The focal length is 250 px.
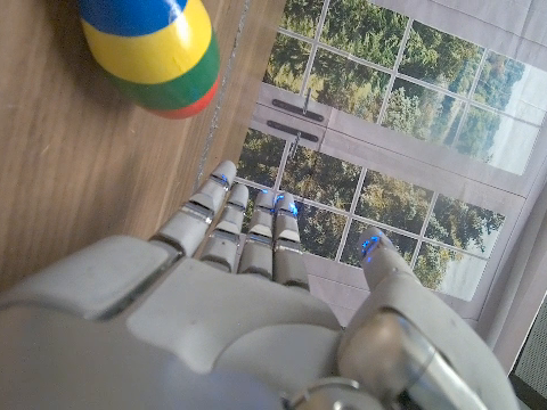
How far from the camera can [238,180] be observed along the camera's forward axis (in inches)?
24.15

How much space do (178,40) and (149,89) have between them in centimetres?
2.5

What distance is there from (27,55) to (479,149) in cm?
76.8

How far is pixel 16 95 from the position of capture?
0.11 metres

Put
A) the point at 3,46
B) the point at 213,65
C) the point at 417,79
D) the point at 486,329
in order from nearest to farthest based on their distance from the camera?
the point at 3,46 < the point at 213,65 < the point at 417,79 < the point at 486,329

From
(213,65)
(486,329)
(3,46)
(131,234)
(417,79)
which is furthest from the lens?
(486,329)

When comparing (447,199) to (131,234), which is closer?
(131,234)

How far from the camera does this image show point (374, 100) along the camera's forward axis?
58.6 centimetres

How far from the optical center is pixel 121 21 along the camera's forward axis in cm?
10.9

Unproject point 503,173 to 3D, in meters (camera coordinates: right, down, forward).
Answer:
(0.577, -0.073, 0.585)

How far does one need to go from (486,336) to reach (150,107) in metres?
0.90

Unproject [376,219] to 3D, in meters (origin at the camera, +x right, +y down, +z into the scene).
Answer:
(0.260, 0.033, 0.614)

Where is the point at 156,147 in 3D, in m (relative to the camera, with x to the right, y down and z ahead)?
(-0.096, -0.044, 0.227)

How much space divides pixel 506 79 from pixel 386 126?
304mm

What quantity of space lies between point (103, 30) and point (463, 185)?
0.73 meters

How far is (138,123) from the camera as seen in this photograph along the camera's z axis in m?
0.19

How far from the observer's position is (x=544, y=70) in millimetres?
553

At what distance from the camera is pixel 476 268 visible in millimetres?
616

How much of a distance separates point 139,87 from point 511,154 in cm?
79.7

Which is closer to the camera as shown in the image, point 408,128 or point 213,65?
point 213,65

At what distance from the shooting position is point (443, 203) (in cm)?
60.2

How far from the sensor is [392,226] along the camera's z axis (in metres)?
0.61

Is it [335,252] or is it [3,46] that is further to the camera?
[335,252]
